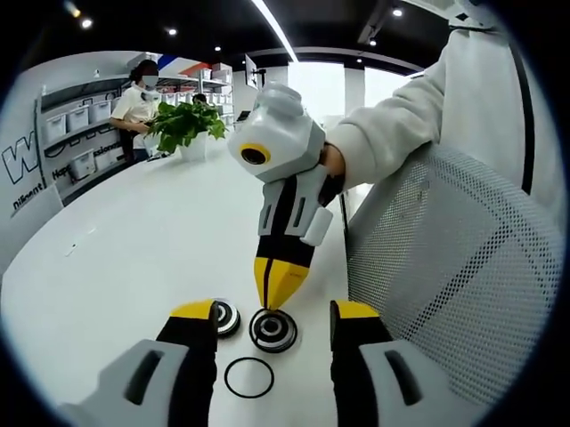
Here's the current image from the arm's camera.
- what is distance of the spot at pixel (377,231) to the camera
- Around 249 mm.
- what is distance of the spot at pixel (337,230) to the camera
- Around 306 mm.
- what is distance of the spot at pixel (207,87) to the camera
- Around 3208 mm.
- what is distance of the spot at pixel (269,100) to the camera
- Around 128 mm.
- what is distance of the spot at pixel (252,360) to the camera
- Around 136 mm.
- what is distance of the spot at pixel (321,67) to the camera
- Around 3827 mm.
- depth from camera for the spot at pixel (301,185)
- Around 167 mm.
